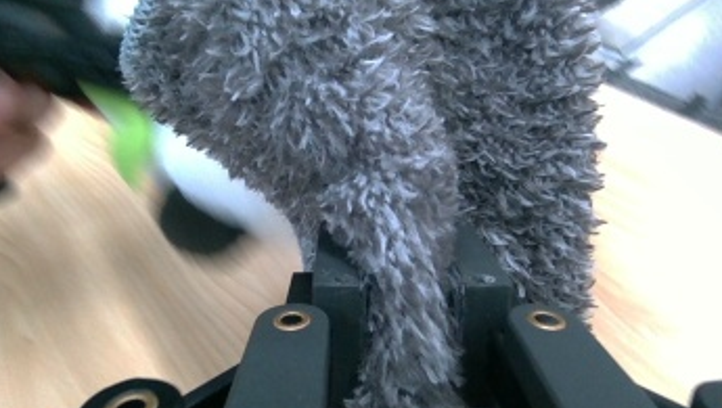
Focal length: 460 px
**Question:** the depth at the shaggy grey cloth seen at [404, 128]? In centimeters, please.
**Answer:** 8.3 centimeters

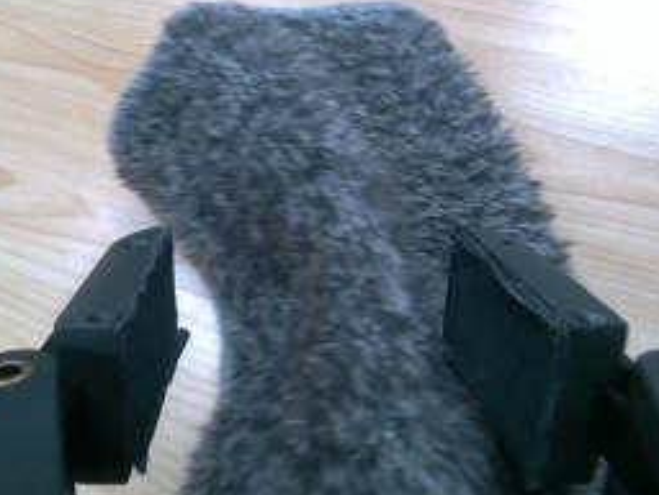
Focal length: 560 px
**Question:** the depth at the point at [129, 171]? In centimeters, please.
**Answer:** 16.3 centimeters

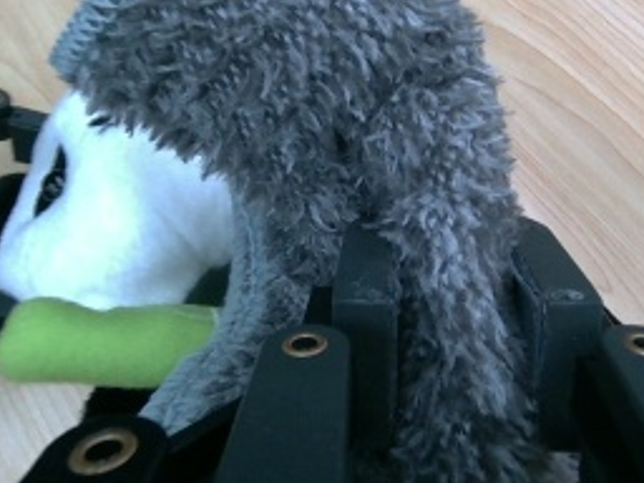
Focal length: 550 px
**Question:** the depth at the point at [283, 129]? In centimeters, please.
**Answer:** 9.5 centimeters

